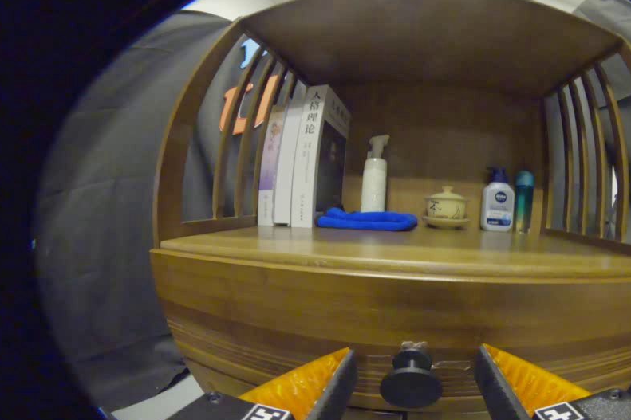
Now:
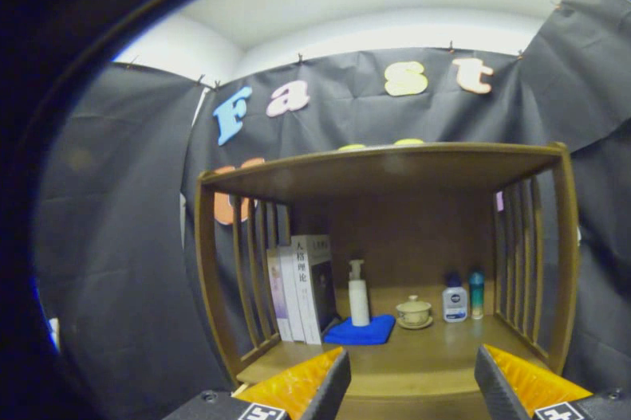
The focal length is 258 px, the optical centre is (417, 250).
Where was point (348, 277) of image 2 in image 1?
[365, 157]
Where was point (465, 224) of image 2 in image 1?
[513, 122]
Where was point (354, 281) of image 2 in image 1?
[373, 159]
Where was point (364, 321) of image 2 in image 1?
[377, 208]
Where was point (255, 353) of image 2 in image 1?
[210, 223]
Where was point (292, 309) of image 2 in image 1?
[283, 175]
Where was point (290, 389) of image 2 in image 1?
on the gripper
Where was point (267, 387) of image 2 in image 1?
on the gripper
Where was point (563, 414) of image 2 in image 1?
on the gripper
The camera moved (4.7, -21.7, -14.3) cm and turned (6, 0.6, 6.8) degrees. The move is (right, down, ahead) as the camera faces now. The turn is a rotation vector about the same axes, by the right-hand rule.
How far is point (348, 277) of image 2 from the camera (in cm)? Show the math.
In image 1: (365, 157)
Lens distortion: too large to triangulate
Depth by eye ≈ 64.3 cm
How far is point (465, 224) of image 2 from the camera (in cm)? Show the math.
In image 1: (513, 122)
Lens distortion: too large to triangulate
Depth by eye ≈ 64.1 cm
